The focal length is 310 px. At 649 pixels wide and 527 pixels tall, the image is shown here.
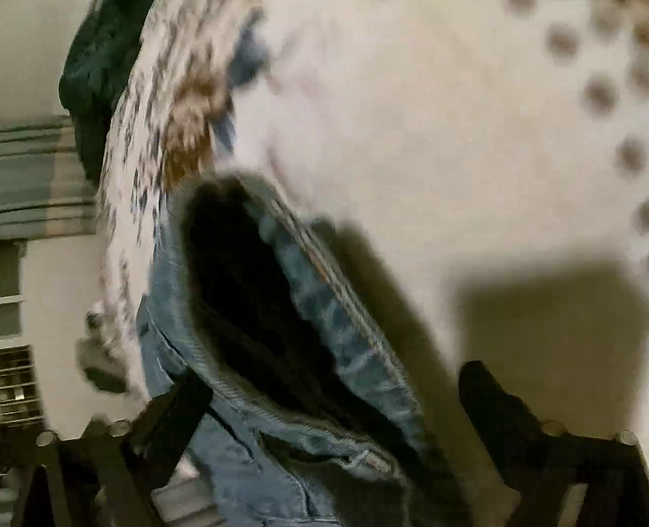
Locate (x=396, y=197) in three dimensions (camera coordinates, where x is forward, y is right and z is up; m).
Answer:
(0.103, 0.025, 0.023)

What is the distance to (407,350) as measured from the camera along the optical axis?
10.7cm

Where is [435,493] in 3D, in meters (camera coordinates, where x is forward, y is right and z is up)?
(0.092, 0.045, -0.095)

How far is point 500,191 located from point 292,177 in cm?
9.3

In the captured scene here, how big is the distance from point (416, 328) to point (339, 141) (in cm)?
7.9

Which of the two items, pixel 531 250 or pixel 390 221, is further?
pixel 390 221

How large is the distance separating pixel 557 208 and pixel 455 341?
0.055 meters

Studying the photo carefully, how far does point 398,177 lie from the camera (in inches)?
3.99

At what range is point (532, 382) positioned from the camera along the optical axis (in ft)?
0.243

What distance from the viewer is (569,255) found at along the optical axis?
0.212 ft

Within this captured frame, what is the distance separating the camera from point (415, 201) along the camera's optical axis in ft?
0.322

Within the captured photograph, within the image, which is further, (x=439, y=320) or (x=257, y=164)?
(x=257, y=164)

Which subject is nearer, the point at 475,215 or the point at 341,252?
the point at 475,215

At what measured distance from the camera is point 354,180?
0.375 ft

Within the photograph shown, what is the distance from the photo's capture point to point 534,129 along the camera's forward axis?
6.6cm

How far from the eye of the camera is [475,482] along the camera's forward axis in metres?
0.087

